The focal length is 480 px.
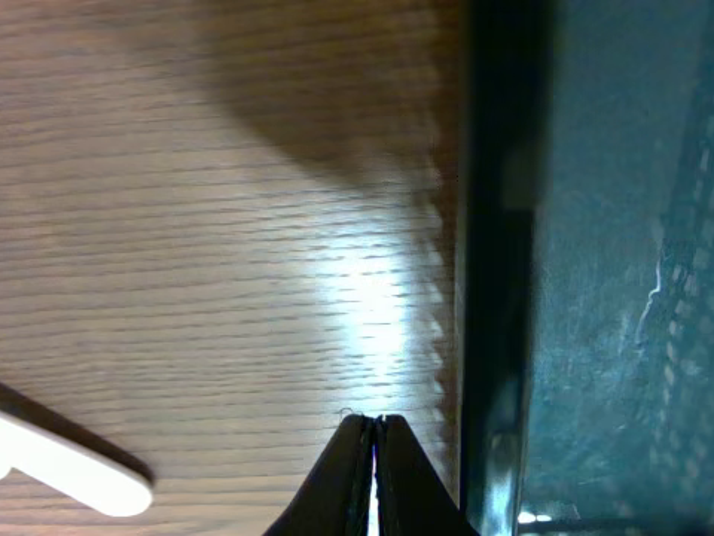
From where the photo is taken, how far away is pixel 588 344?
14.8cm

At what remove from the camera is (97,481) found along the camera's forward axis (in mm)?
178

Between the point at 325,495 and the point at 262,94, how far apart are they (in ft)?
0.317

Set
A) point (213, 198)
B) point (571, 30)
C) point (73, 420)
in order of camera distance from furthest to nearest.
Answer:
point (73, 420), point (213, 198), point (571, 30)

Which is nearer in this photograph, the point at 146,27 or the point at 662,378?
the point at 146,27

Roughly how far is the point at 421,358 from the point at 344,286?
36 mm

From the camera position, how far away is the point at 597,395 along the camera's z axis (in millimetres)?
156

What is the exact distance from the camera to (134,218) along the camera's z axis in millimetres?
137

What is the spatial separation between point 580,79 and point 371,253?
70 millimetres

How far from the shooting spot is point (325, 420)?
169 mm

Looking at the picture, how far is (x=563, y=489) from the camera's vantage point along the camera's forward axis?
17.3 cm

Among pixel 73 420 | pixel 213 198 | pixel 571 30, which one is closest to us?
pixel 571 30

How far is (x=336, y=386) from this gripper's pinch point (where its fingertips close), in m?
0.068

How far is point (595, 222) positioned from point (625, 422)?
0.075m

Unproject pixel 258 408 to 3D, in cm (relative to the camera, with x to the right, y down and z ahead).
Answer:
(-3.4, 4.9, 16.7)

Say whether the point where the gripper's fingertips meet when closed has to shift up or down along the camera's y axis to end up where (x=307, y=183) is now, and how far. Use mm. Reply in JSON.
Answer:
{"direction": "up", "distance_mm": 57}

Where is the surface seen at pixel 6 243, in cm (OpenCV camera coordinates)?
(-10.2, -0.7, 14.1)

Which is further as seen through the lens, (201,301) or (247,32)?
(201,301)

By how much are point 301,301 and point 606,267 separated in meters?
0.090

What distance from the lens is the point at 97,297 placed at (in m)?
0.149

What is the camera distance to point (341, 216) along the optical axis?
136 millimetres

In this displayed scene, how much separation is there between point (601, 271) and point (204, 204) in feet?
0.376

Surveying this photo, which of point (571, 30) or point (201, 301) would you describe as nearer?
point (571, 30)

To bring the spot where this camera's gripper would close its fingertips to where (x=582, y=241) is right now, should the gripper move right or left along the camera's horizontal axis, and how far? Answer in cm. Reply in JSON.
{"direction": "right", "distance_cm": 6.2}

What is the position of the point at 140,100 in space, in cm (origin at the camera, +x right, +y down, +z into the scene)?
(-5.5, -4.3, 12.4)

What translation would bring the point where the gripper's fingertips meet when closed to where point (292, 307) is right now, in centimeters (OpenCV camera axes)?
(-2.1, -2.2, 5.4)

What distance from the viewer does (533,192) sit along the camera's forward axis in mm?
129
